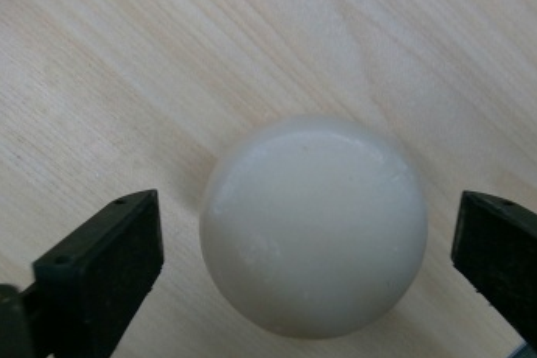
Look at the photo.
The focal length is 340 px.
The white ball seen at (313, 218): how wide?
a. 0.065 m
b. 0.098 m
a
what is distance of the white ball seen at (313, 218) to the camera
a. 0.442 m
b. 0.092 m
c. 0.202 m
d. 0.042 m
b
